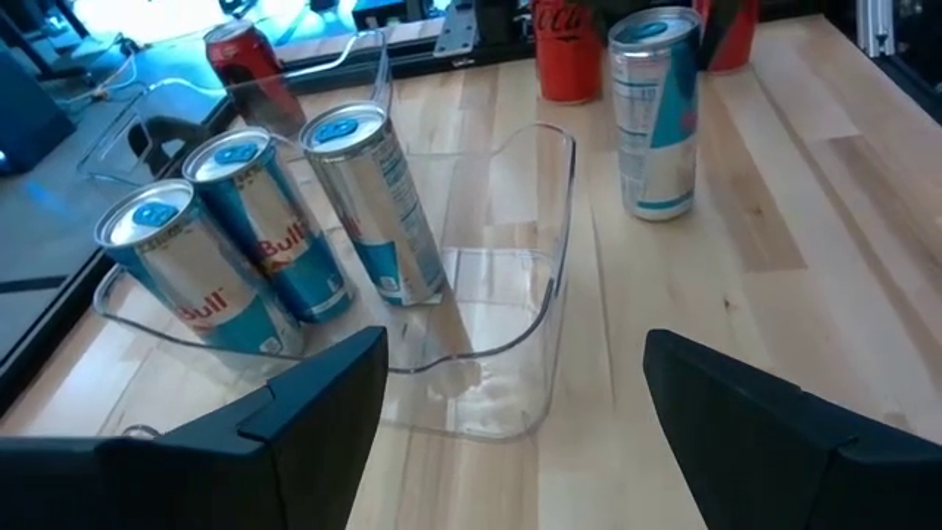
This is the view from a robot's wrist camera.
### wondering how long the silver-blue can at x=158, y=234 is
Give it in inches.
roughly 4.3 inches

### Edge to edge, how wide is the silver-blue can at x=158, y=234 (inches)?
roughly 1.9 inches

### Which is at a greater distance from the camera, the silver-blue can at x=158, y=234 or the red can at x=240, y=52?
the red can

